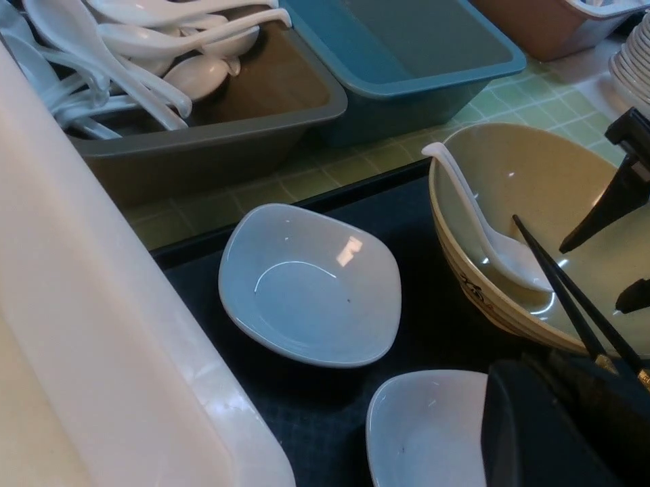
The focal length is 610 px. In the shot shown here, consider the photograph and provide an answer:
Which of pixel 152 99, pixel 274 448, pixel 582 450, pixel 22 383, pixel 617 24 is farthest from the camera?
pixel 617 24

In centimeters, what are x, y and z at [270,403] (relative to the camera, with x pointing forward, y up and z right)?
(37.4, -9.9, -3.4)

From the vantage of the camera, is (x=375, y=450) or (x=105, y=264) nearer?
(x=105, y=264)

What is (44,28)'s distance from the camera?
0.474 m

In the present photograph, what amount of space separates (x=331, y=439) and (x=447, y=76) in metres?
0.323

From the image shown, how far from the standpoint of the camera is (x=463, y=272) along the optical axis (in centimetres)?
41.0

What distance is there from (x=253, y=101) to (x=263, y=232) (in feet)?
0.472

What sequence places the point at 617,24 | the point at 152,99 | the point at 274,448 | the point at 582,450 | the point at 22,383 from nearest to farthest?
1. the point at 582,450
2. the point at 274,448
3. the point at 22,383
4. the point at 152,99
5. the point at 617,24

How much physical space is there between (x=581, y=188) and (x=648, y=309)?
4.57 inches

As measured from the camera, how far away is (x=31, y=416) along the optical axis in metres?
0.328

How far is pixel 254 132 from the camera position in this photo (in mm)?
401

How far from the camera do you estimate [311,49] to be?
484 mm

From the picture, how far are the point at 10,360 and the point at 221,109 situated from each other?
0.931 feet

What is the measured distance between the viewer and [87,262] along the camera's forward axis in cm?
24.1

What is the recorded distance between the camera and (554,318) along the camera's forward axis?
48.1 cm

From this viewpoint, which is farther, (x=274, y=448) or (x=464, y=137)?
(x=464, y=137)

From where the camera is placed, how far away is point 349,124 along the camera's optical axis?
1.706 ft

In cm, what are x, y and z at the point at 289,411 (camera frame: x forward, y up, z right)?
(37.5, -10.4, -2.2)

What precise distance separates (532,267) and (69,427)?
0.364 meters

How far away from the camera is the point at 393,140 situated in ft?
1.948

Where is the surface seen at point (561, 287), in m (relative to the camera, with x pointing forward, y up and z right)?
(0.475, -0.034, 0.182)

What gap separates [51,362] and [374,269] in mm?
223

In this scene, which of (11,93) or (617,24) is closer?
(11,93)
